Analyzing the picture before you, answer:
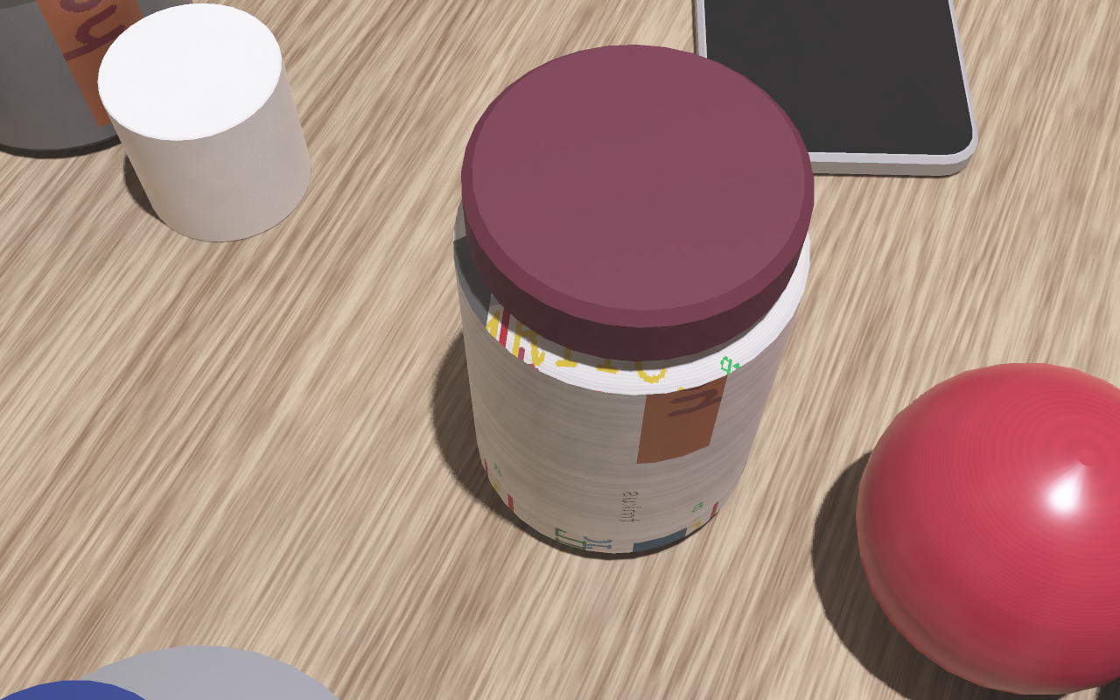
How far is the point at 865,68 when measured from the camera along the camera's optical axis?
0.34m

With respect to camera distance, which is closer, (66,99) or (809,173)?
(809,173)

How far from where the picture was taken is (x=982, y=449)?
0.734 ft

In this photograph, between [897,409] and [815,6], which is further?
[815,6]

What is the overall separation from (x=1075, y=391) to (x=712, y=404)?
0.07m

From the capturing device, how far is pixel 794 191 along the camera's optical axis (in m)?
0.20

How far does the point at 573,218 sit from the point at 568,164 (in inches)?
0.44

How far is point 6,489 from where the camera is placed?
0.937ft

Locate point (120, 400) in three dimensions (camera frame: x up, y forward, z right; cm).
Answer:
(-1.2, 29.7, -10.8)

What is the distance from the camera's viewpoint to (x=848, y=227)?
32.4 cm

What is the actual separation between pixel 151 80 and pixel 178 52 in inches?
0.40

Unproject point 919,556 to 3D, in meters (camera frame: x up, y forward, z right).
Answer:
(-0.039, 0.228, 0.068)

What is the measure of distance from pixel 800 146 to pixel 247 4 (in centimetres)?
21.8

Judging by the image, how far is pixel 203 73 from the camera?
29.4cm

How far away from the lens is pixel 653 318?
0.19 meters

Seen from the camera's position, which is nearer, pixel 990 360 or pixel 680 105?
pixel 680 105

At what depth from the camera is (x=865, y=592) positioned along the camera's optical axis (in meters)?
0.27
